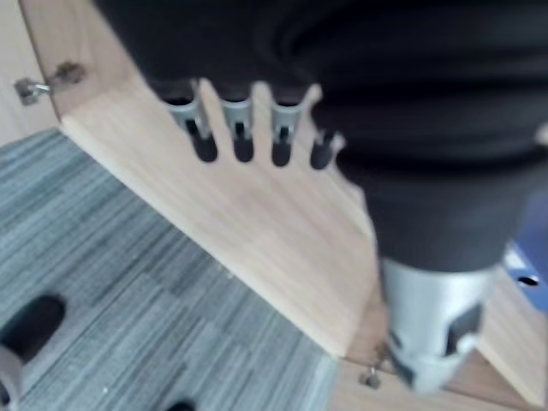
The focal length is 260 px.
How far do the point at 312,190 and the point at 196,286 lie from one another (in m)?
0.379

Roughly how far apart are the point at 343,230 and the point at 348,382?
36.7 cm

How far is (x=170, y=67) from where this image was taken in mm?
68

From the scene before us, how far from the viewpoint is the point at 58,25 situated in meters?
0.322

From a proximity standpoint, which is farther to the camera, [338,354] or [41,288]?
[338,354]

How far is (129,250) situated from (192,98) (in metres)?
0.509

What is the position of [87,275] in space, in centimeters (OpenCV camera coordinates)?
(-36.3, 12.1, 48.6)

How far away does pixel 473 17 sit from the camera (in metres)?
0.028

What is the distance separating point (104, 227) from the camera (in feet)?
1.695

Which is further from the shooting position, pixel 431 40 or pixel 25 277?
pixel 25 277

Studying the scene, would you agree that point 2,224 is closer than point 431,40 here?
No

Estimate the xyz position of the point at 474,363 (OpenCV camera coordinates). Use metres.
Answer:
(0.330, 0.261, 0.438)

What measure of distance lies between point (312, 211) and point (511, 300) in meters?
0.430

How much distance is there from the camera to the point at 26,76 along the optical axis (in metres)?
0.349

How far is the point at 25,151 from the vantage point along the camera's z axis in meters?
0.481

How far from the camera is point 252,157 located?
184mm

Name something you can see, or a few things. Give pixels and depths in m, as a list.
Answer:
- wooden board [258,232]: 0.610 m

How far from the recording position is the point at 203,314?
1.867ft
